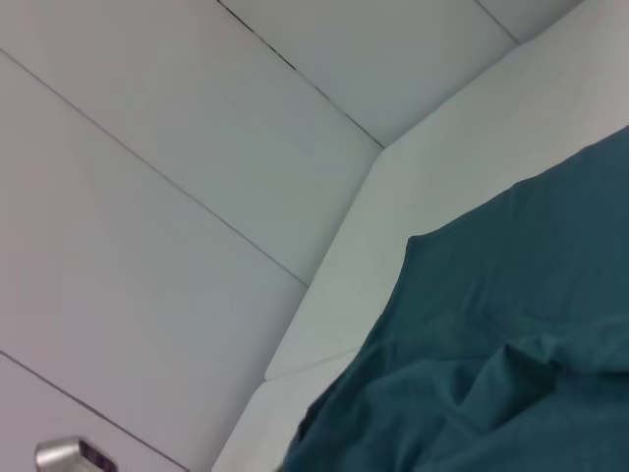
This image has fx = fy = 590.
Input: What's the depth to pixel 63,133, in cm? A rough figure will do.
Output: Estimated at 101 centimetres.
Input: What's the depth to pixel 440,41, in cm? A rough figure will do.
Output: Estimated at 106 centimetres.
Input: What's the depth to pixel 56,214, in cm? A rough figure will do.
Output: Estimated at 96 centimetres.
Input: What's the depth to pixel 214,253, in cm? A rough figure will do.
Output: Estimated at 107 centimetres.
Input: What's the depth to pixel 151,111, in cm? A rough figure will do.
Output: Estimated at 109 centimetres.
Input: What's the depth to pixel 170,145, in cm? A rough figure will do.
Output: Estimated at 109 centimetres.
